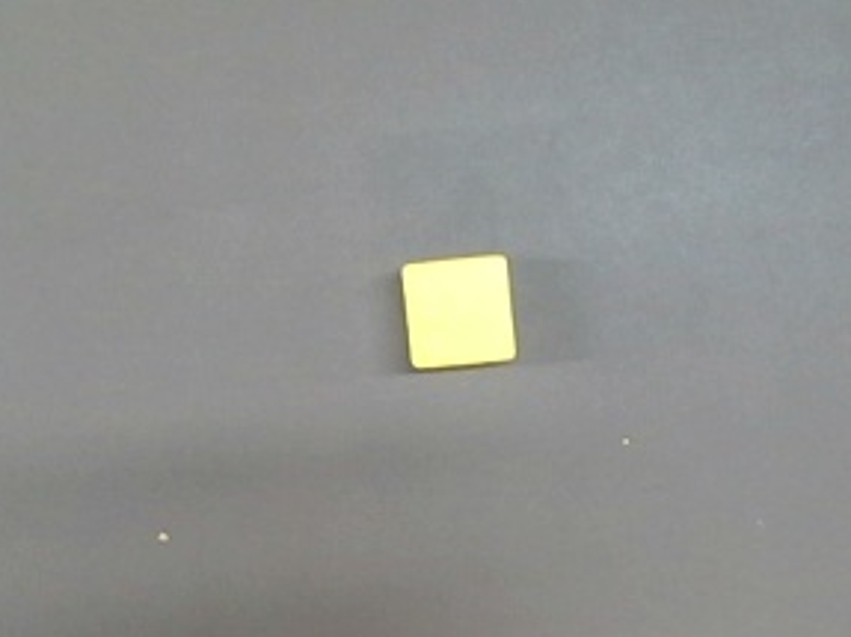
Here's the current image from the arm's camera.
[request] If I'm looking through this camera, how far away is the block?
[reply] 54.0 cm.
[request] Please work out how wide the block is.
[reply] 4.9 cm.
